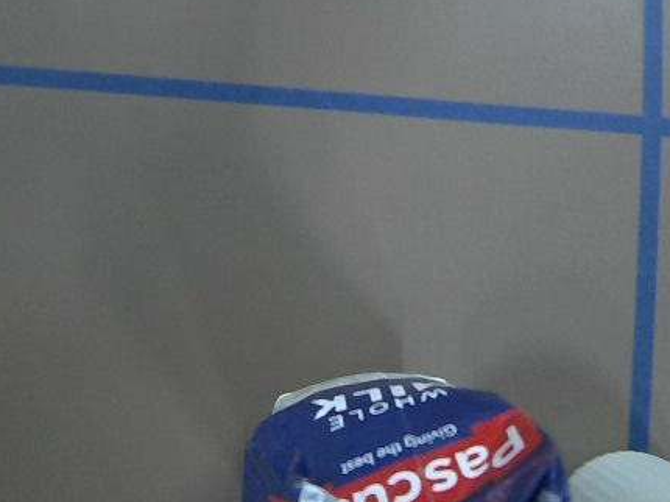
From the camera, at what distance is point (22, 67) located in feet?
1.182

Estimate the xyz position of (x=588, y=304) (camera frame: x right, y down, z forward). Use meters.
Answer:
(0.122, 0.026, 0.346)

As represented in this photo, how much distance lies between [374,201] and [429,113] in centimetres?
5.2

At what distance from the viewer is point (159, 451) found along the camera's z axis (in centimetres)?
34.9

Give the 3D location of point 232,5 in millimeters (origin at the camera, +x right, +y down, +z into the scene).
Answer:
(-51, -123, 358)

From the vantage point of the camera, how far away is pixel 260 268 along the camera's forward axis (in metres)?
0.352

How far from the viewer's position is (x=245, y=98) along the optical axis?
0.356 m

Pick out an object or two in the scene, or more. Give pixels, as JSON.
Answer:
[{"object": "carton", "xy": [398, 485]}]

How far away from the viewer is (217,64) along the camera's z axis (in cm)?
35.7

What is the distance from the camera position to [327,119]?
1.162 feet

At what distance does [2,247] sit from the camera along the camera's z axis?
0.356 metres

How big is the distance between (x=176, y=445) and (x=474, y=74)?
9.02 inches

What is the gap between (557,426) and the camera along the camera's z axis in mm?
344

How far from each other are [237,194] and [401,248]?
0.084 meters

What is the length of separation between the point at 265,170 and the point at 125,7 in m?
0.110
